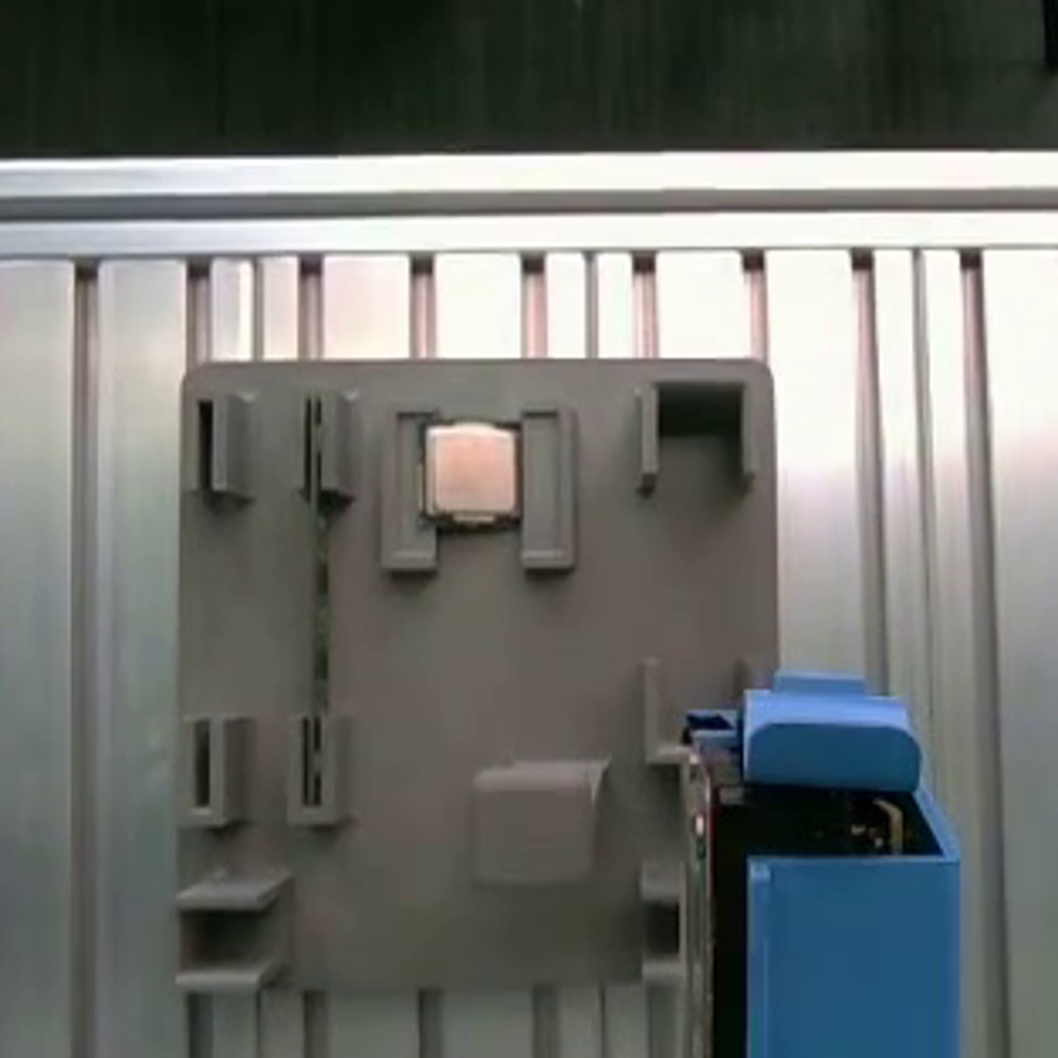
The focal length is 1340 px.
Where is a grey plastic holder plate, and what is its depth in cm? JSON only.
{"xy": [471, 576], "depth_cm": 46.1}
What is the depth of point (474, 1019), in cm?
45.8
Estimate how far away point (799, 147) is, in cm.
132.0
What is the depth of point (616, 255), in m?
0.479
